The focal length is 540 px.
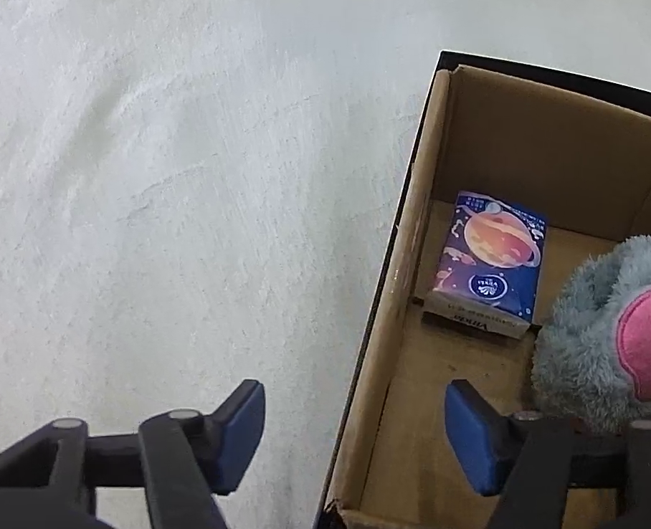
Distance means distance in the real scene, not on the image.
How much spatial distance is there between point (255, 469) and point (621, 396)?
0.164 meters

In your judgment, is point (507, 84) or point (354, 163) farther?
point (354, 163)

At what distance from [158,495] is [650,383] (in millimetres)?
181

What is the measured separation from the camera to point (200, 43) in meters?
0.430

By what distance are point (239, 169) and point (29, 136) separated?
0.665 feet

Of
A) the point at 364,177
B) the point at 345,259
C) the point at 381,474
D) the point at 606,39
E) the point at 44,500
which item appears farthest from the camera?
the point at 606,39

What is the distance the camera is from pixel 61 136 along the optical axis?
38.3 centimetres

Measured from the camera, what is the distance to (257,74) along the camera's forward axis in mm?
396

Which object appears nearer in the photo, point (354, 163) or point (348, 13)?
point (354, 163)

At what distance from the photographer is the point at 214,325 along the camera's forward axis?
0.922 ft

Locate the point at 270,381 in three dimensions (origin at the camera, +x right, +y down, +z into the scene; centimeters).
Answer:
(-2.8, 5.8, 26.0)

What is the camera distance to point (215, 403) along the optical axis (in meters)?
0.257

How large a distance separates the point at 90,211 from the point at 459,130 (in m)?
0.242

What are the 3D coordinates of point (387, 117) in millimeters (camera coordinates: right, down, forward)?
(42, -101, 357)

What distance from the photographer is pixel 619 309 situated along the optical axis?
177 millimetres

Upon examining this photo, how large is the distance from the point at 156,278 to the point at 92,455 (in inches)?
8.76

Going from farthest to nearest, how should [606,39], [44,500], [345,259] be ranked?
1. [606,39]
2. [345,259]
3. [44,500]

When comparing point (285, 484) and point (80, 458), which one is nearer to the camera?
point (80, 458)

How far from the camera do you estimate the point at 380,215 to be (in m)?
0.311

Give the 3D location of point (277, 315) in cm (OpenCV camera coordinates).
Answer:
(-2.6, 2.7, 28.1)

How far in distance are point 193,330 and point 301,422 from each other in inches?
3.08

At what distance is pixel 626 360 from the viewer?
172 millimetres

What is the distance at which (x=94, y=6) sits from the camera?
0.493 metres
